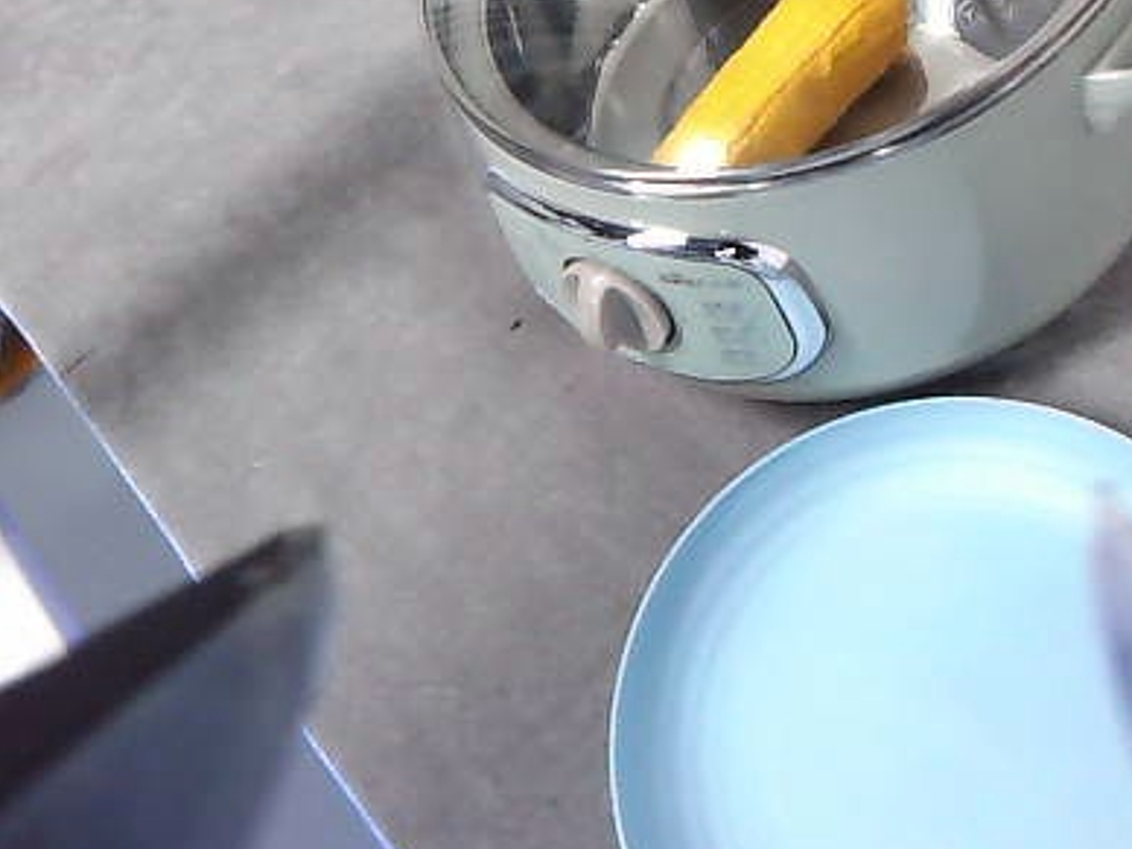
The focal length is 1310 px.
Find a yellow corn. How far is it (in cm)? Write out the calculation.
Pixel: (830, 39)
Opposite edges: (747, 40), (837, 119)
Size in the image = sqrt((837 - 747)**2 + (119 - 40)**2) = 120 px
Real size ~ 4.1 cm
Distance = focal length * real size / size in the image = 1310 * 4.1 / 120 = 44.8 cm
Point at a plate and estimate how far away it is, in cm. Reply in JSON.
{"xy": [867, 733], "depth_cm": 39.4}
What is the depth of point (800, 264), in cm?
37.8
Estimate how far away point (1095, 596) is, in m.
0.398
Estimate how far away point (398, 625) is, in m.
0.468
